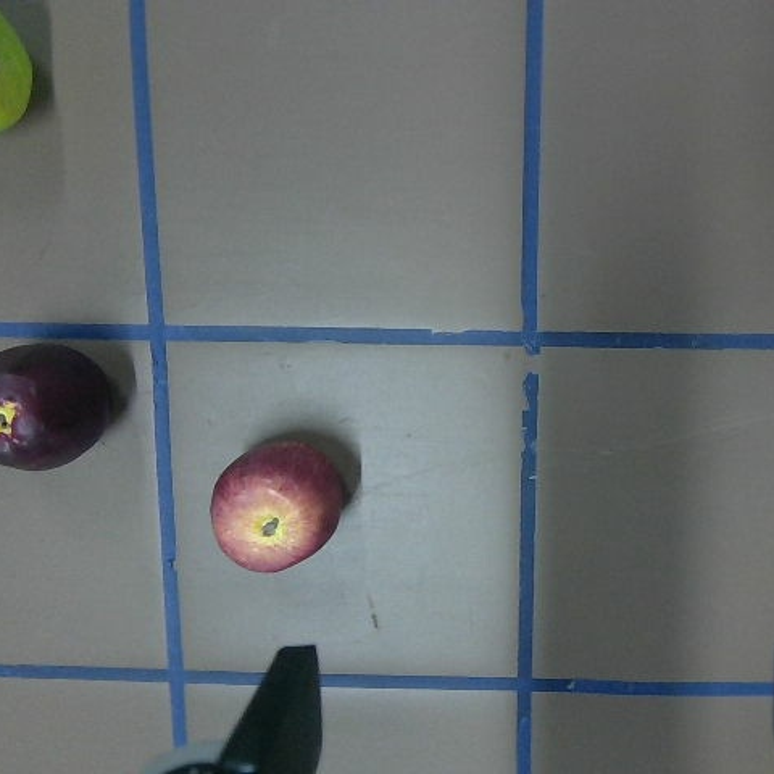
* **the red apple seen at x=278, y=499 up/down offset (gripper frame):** 1.5 in down.
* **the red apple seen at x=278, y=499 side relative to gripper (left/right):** Left.
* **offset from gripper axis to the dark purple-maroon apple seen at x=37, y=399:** 10.4 in to the left; 0.9 in up.
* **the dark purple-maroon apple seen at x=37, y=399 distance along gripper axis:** 10.3 in.
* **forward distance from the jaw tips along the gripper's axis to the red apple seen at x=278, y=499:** 10.7 in.
